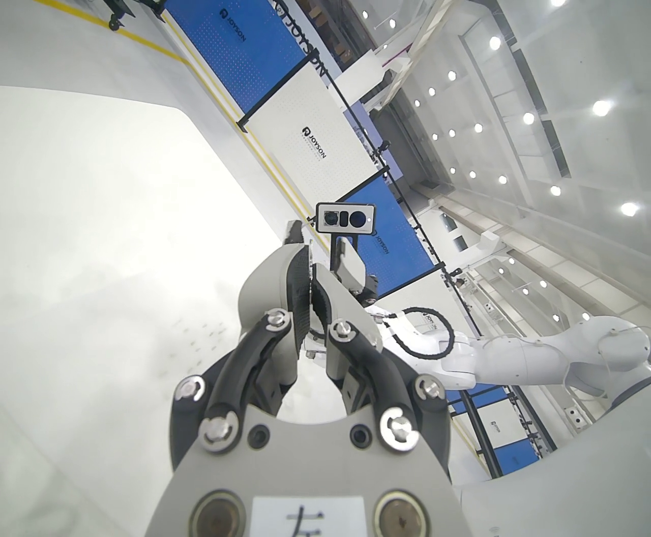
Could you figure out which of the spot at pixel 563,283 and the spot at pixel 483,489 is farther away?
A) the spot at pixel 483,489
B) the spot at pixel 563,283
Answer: B
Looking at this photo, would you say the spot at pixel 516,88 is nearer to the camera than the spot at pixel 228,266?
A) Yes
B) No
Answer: B
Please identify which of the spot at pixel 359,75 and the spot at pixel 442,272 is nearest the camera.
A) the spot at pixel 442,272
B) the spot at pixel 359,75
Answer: A
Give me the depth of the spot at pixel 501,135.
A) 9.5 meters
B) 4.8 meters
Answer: B
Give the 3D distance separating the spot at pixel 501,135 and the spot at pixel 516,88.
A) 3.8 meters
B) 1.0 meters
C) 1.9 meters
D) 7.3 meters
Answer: B
